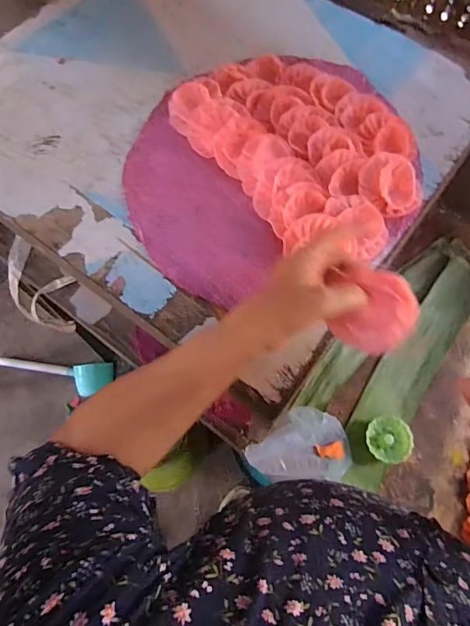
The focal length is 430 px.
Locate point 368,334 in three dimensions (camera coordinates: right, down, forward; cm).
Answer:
(10.9, 1.7, 35.5)

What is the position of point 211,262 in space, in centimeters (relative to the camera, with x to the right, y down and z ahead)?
(-2.4, -5.2, 44.8)

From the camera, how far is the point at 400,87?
0.55 meters

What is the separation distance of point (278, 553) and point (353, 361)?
0.42 metres

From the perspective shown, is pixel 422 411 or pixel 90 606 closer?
pixel 90 606

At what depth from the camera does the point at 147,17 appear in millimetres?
598

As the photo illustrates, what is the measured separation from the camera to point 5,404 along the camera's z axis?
1379 mm

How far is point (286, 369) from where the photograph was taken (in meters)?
0.41

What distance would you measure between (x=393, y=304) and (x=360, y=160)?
0.677 feet

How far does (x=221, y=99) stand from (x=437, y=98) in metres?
0.27

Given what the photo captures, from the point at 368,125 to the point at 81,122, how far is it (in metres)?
0.34

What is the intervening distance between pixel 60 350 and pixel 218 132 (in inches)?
44.62

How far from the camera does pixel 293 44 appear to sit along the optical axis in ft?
1.92

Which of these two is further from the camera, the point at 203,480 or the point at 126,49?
the point at 203,480

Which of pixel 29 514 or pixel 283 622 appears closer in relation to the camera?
pixel 283 622

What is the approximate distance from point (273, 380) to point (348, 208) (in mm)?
198

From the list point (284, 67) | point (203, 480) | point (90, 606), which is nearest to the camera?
point (90, 606)

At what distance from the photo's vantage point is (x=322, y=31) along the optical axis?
58.7 cm

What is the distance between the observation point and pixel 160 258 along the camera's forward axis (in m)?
0.46

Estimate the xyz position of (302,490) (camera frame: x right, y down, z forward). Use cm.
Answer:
(5.4, 14.2, 34.6)

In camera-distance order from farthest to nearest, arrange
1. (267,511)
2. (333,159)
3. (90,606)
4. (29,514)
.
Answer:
(333,159), (267,511), (29,514), (90,606)

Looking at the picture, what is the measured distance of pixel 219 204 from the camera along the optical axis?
1.556 feet

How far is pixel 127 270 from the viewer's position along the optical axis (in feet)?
1.48
